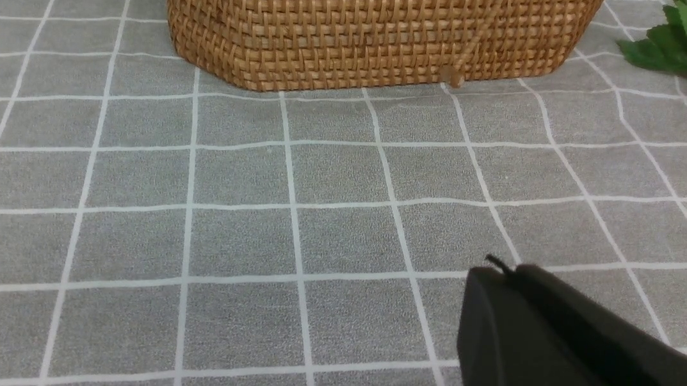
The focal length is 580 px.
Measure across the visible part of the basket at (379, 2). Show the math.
Real size: about 24.5 cm
Edges: (168, 8), (598, 8)
Apparent size = 598 - 168 = 430 px
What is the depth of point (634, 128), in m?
0.320
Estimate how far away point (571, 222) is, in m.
0.271
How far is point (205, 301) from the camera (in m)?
0.234
